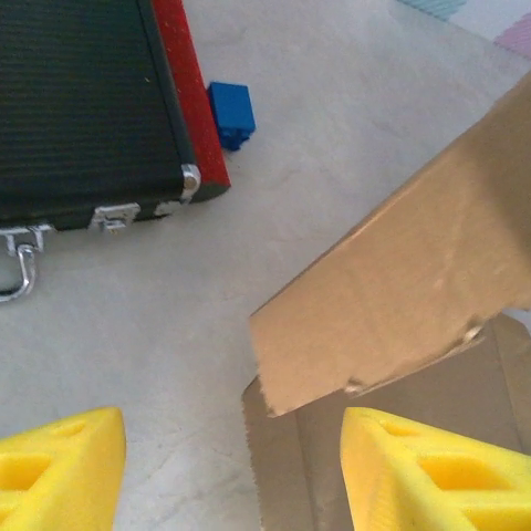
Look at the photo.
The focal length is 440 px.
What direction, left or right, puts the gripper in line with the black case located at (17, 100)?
Left
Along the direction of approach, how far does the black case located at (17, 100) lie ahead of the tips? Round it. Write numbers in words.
Seventeen centimetres
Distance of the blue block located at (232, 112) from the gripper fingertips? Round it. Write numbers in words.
Twenty-eight centimetres
